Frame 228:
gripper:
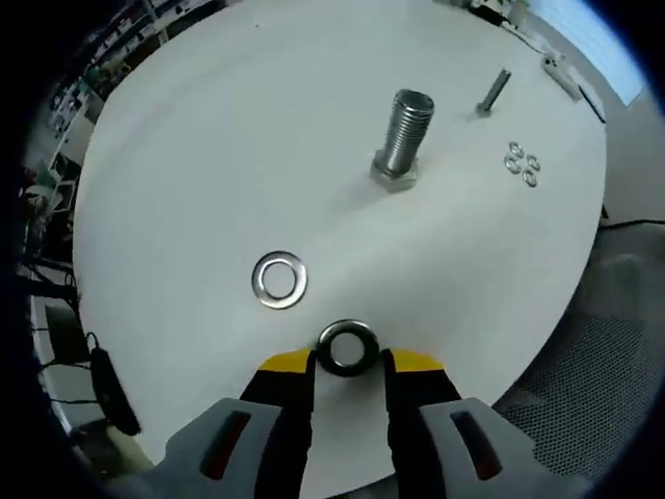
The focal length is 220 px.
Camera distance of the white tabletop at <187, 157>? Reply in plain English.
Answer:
About 15.1 cm from the camera.
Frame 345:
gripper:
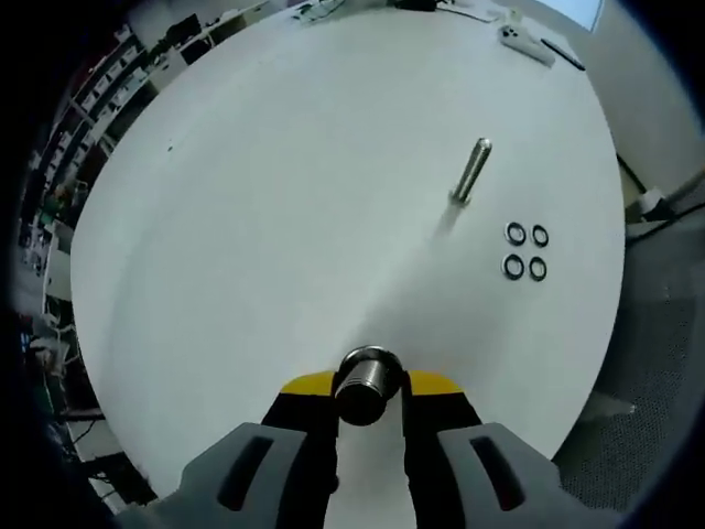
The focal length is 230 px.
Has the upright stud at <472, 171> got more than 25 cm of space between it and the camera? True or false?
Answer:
False.
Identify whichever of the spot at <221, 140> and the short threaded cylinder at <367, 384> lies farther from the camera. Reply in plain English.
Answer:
The spot at <221, 140> is farther.
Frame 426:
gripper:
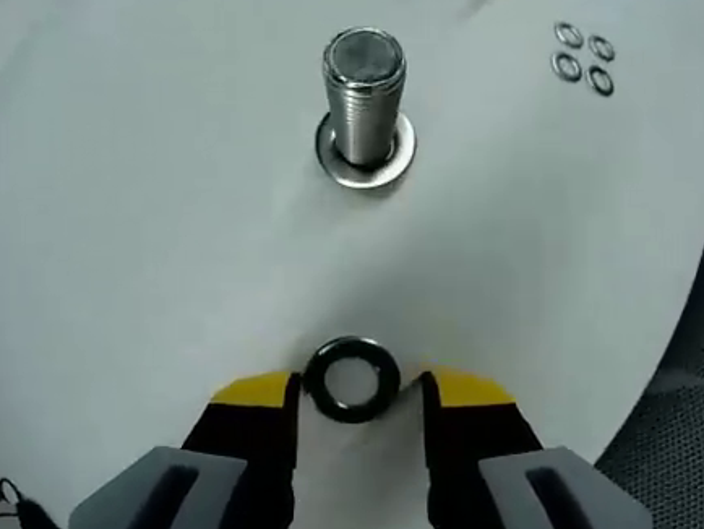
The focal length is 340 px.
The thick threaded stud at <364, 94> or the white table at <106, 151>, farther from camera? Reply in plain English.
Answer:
The white table is the farther one.
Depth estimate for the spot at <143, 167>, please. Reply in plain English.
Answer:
It's about 13.5 cm away.
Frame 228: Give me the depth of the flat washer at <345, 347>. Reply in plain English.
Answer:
Close to 12.6 cm.
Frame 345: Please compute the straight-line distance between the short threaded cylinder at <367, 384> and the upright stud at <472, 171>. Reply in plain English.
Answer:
Best guess: 13.2 cm.
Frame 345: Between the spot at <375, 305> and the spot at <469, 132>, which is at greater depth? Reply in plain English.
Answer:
The spot at <469, 132> is more distant.
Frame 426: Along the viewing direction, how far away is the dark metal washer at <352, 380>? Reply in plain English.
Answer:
The dark metal washer at <352, 380> sits about 13.1 cm away.
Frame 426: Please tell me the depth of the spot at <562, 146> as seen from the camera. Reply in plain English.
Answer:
Maybe 13.1 cm.
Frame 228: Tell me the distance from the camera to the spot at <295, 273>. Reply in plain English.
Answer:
I'd estimate 13.3 cm.
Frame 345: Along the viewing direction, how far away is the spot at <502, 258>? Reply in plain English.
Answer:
14.9 cm, roughly.
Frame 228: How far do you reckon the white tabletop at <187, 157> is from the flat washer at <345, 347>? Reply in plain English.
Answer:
21.0 cm or so.
